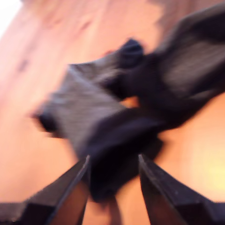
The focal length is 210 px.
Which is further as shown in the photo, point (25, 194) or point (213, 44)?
point (25, 194)

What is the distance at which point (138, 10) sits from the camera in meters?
0.29

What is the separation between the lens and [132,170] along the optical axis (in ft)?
0.54

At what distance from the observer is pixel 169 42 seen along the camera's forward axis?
171 millimetres

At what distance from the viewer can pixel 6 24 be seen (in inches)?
23.84

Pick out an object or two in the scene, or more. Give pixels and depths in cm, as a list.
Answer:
- socks [95,110]: 18.8 cm

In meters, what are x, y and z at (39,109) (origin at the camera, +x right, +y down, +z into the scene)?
(-0.099, -0.004, 0.284)

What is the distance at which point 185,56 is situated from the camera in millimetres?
167

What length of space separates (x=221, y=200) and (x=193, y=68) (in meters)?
0.09

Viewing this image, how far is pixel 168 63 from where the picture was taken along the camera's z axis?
17.0 cm

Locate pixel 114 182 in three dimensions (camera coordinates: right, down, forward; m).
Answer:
(0.002, 0.054, 0.164)

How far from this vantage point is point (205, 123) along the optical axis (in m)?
0.16

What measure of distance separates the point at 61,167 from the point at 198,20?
175 millimetres

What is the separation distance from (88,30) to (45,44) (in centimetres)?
10.3

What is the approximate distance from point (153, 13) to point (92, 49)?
3.57 inches

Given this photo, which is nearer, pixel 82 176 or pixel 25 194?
pixel 82 176

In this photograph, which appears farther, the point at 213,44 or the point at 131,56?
the point at 131,56

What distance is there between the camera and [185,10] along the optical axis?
0.24 metres
